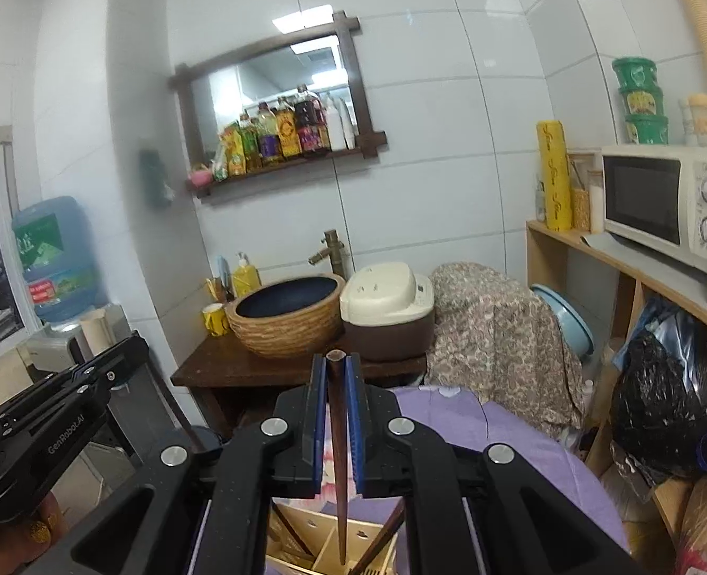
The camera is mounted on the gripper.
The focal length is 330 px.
Query: Which has more distance from the camera: pixel 215,458 or pixel 531,157?
Result: pixel 531,157
Query: Could you estimate how far pixel 449,346 is from the camera (cm)? Number only.
Result: 80.9
Query: Estimate depth: pixel 223,190. [cm] Number only.
Result: 115.4
Query: What depth does the camera see pixel 512,286 at (cm)? Number only.
Result: 85.4
Query: Give the depth of pixel 448,298 relative to the camera. [cm] Number only.
Result: 92.5
Query: Estimate the camera's range to pixel 194,177. [cm] Number only.
Result: 103.5
